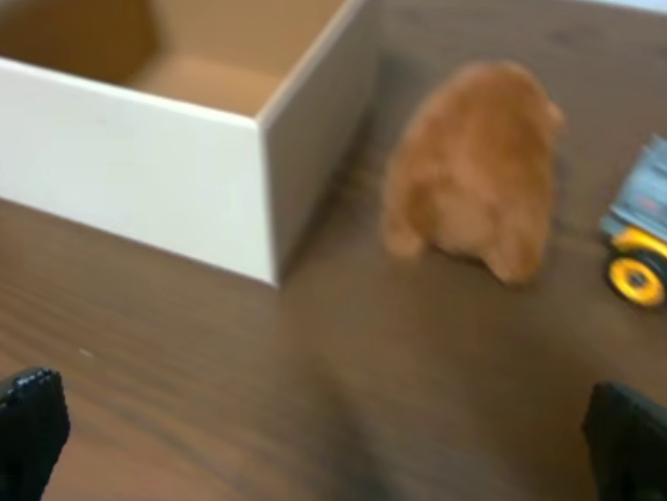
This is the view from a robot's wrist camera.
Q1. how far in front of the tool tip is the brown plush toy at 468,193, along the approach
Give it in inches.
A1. 6.6

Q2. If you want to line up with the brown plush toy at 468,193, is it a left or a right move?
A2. right

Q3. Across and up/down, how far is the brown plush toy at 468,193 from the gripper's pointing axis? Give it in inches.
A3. 2.7 right, 1.0 down

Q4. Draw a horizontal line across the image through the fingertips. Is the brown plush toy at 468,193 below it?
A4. no

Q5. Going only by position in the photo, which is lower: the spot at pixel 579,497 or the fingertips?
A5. the spot at pixel 579,497

